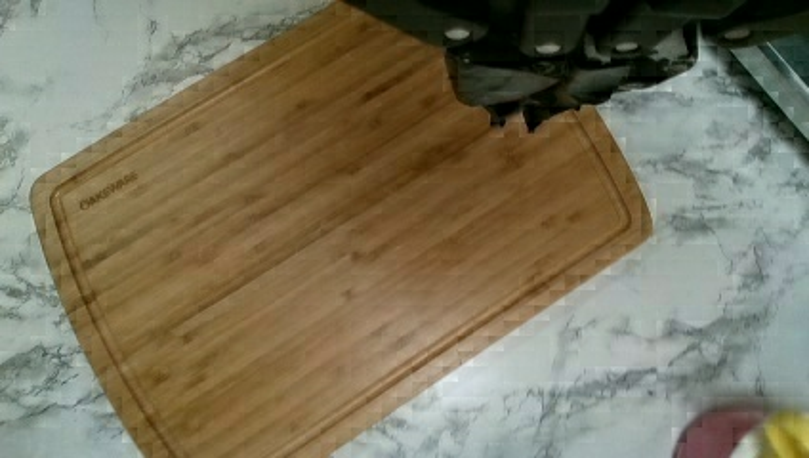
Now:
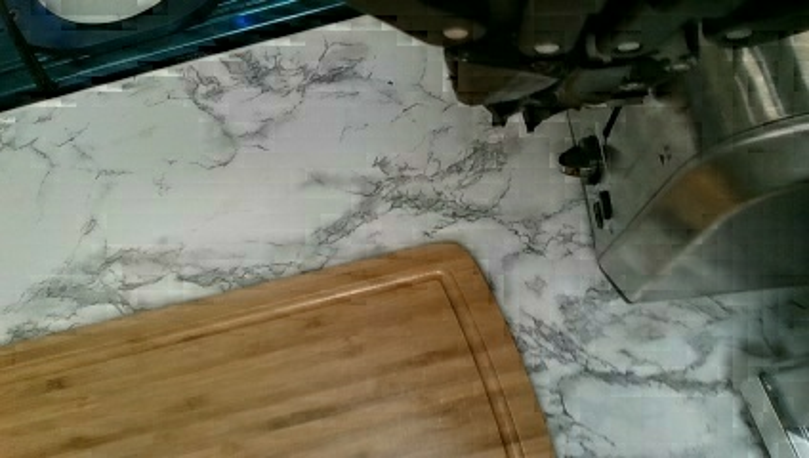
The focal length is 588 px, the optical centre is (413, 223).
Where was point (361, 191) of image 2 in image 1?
out of view
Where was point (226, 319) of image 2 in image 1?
[298, 48]
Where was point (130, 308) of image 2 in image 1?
[215, 73]
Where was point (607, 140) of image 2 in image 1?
out of view
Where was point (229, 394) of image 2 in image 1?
[324, 93]
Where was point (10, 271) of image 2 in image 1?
[102, 80]
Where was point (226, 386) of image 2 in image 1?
[319, 89]
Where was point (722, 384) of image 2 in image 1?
out of view
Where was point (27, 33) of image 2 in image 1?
out of view
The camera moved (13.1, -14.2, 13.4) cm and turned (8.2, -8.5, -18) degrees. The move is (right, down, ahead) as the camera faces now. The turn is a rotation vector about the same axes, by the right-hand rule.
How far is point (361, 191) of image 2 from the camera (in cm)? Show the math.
In image 1: out of view, so can't triangulate
Depth by eye: about 40.6 cm
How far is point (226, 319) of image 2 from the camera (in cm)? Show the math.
In image 1: (298, 48)
Lens distortion: small
Corrected for the turn = (298, 48) rotated by (-8.2, 8.5, 18) degrees = (432, 125)
Parallax in x = 432 - 226 = 206 px
Pixels from centre = 432 - 413 = 19 px
Depth = (focal length * move right - pixels from centre * move ahead) / parallax = (588 * 13.1 - 19 * 13.4) / 206 = (7702.8 - 254.6) / 206 = 7448.2 / 206 = 36.2 cm
